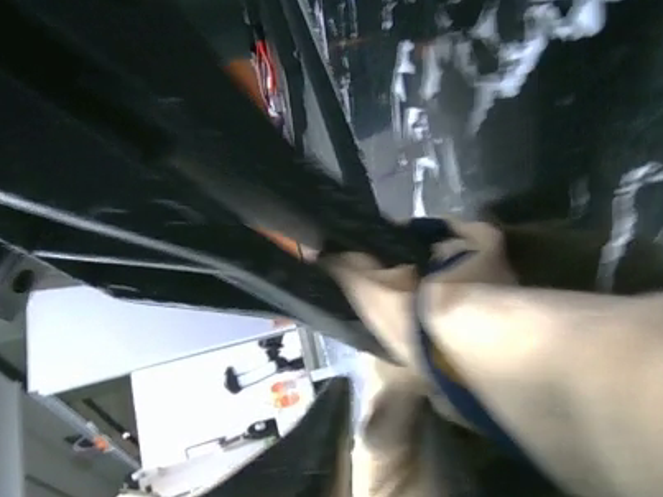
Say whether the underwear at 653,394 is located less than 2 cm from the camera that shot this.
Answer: No.
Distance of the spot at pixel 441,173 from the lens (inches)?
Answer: 5.8 in.
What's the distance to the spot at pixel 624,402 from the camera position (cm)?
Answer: 6.2 cm.
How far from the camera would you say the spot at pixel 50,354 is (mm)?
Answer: 2675 mm.
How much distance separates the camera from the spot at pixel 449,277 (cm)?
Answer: 10.4 cm.
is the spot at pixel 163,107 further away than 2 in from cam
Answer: Yes.
